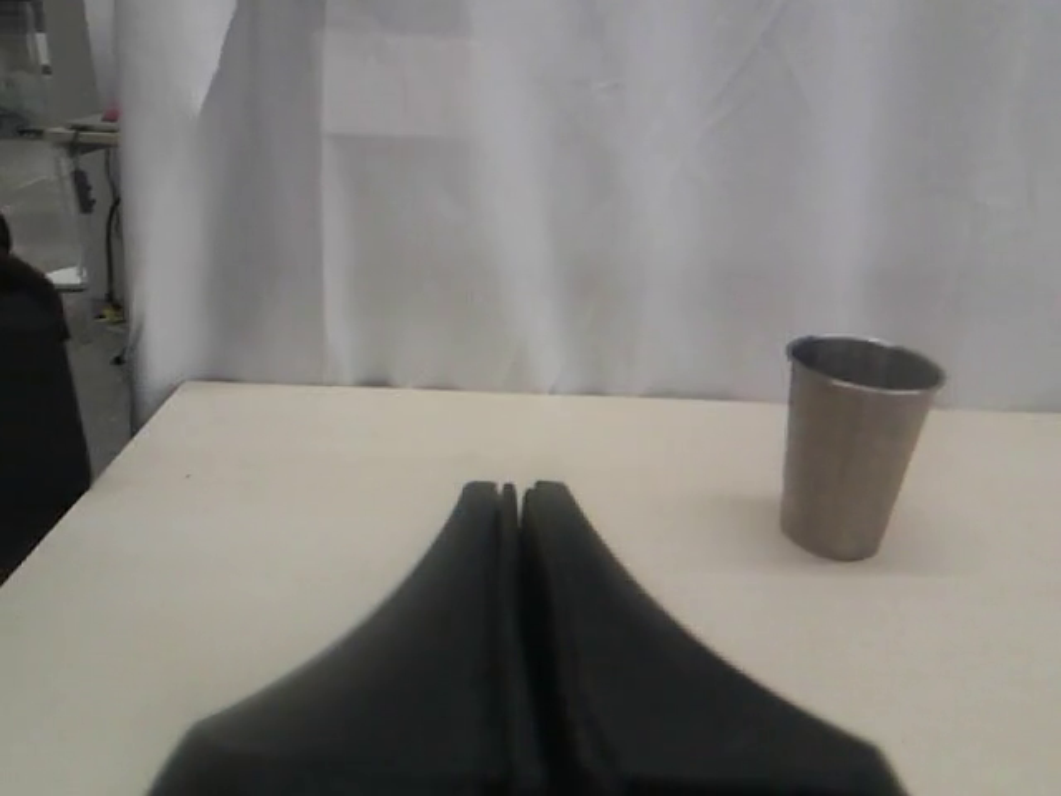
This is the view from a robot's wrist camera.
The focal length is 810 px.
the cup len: 14 cm
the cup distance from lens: 45 cm
